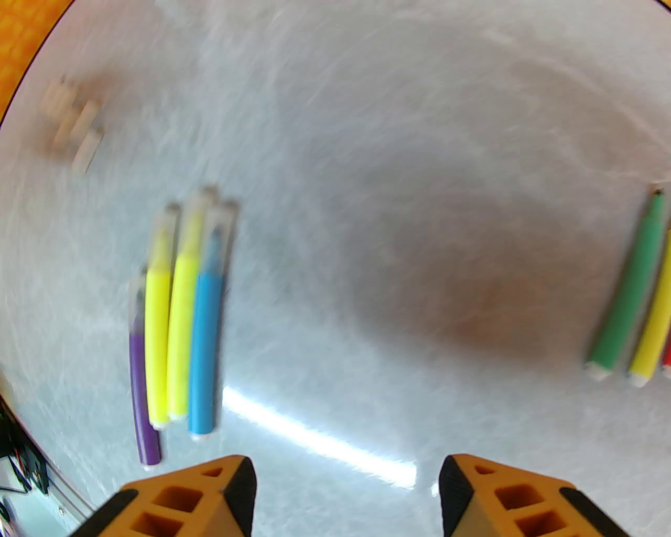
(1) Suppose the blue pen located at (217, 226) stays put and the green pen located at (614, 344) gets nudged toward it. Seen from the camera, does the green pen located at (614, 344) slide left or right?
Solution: left
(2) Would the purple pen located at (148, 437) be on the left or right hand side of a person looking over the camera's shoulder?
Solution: left
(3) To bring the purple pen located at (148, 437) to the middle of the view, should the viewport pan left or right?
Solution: left
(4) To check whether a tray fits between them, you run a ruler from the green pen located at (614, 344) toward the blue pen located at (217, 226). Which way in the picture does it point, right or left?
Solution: left
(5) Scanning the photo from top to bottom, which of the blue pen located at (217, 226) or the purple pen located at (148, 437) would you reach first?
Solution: the blue pen
